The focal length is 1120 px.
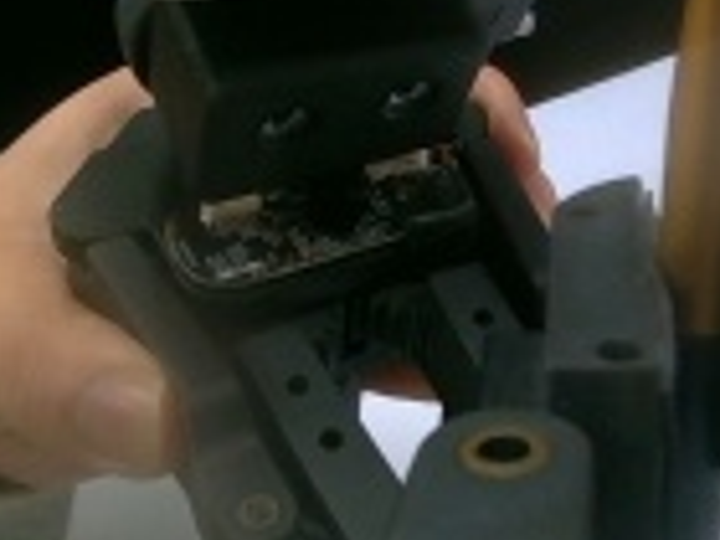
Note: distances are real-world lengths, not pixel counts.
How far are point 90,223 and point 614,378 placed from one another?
4.74 inches

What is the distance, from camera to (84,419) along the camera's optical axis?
169 millimetres

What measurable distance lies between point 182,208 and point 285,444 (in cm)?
4.1

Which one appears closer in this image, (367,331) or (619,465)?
(619,465)

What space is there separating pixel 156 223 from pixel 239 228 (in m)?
0.013

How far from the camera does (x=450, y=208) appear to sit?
0.588 ft

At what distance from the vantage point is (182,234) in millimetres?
174

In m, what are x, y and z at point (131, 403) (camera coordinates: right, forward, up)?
(-0.030, 0.165, -0.018)

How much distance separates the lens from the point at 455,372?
178 mm

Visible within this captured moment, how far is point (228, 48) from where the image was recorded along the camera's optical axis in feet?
0.478

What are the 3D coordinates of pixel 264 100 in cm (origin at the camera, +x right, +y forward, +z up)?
(-1.2, 14.9, 2.2)

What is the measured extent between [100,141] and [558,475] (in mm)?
150

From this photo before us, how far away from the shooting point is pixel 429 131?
0.173m

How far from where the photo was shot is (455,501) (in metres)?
0.062

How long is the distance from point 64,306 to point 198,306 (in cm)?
2.1

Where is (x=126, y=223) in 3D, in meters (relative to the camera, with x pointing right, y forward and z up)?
(-0.034, 0.178, 0.007)

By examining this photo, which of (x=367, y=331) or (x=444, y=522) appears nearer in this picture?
(x=444, y=522)

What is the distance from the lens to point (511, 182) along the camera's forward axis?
0.603 ft

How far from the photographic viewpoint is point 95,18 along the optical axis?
1.081 meters
